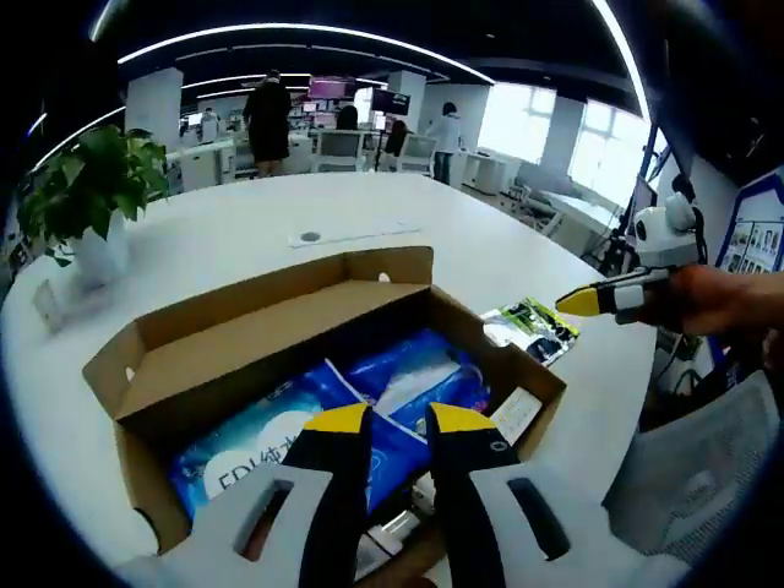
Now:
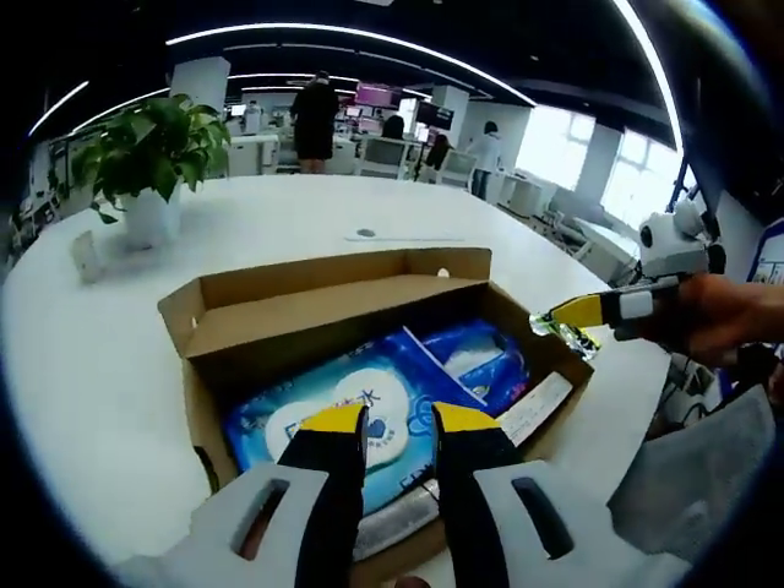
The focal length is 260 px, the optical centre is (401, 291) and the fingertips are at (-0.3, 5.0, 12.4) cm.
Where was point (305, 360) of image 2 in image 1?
[229, 405]
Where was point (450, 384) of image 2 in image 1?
[381, 423]
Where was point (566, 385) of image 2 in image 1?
[534, 402]
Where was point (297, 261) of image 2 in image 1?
[229, 285]
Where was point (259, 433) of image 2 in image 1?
[200, 481]
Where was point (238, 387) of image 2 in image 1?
[172, 438]
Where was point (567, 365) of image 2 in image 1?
[533, 379]
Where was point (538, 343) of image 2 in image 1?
[496, 355]
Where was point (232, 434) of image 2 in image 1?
[177, 482]
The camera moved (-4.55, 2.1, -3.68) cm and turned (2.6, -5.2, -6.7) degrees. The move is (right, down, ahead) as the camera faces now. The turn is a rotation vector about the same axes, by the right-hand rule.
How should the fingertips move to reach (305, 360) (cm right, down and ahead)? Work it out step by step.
Same point in image 1: (229, 405)
Lens distortion: too large to triangulate
Estimated depth ≈ 18.1 cm
Right of the camera ≈ -7.2 cm
Down from the camera ≈ 5.2 cm
From the fingertips = (right, down, depth) − fingertips = (-7.2, 5.2, 18.1) − (-0.3, 5.0, 12.4) = (-6.9, 0.2, 5.7) cm
Between the fingers? no
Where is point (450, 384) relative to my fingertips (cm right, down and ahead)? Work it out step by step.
Same point in image 1: (381, 423)
Lens distortion: too large to triangulate
Estimated depth ≈ 18.8 cm
Right of the camera ≈ 3.8 cm
Down from the camera ≈ 7.1 cm
From the fingertips = (right, down, depth) − fingertips = (3.8, 7.1, 18.8) − (-0.3, 5.0, 12.4) = (4.1, 2.1, 6.4) cm
Between the fingers? no
